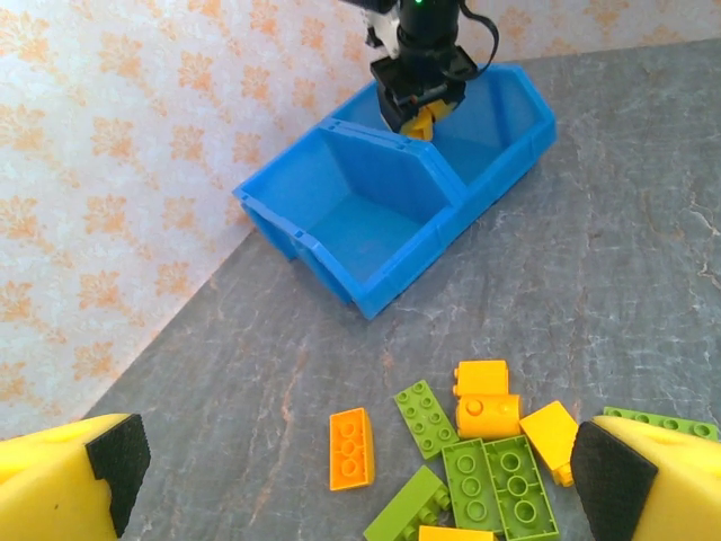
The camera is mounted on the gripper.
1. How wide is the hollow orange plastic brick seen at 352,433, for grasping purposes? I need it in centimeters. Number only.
3.6
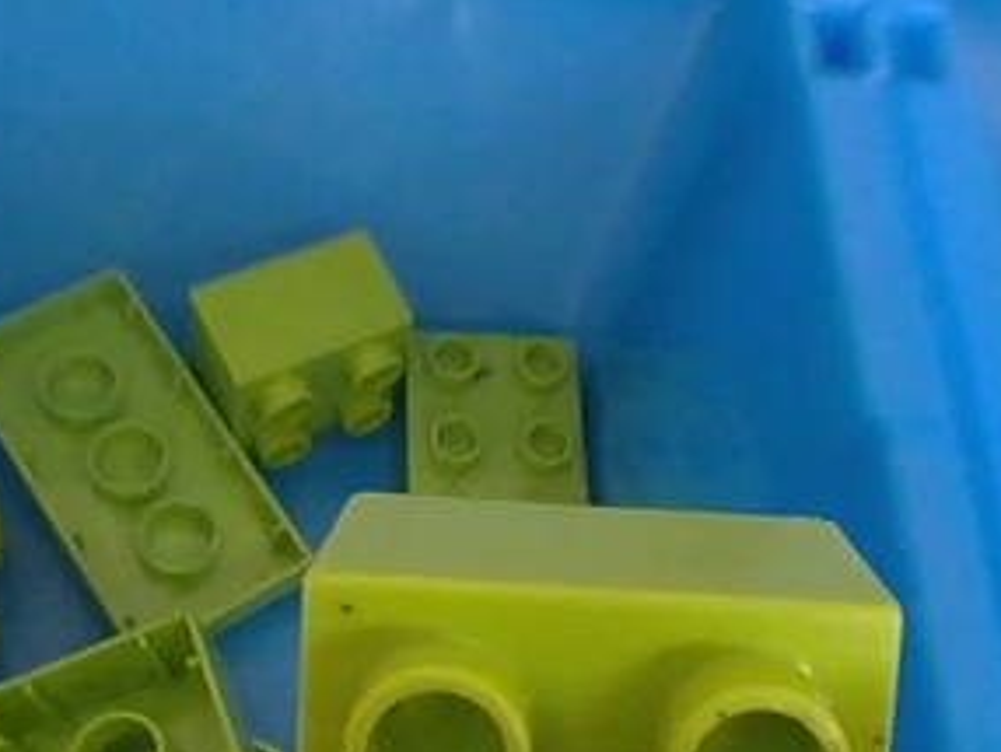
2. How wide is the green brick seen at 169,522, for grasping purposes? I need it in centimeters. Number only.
3.1
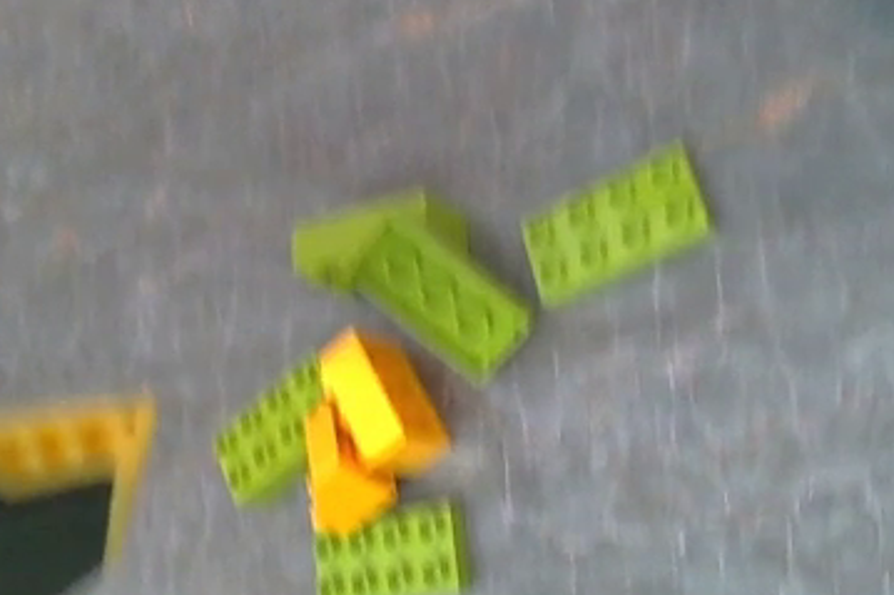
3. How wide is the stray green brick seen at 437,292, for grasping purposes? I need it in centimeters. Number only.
3.6
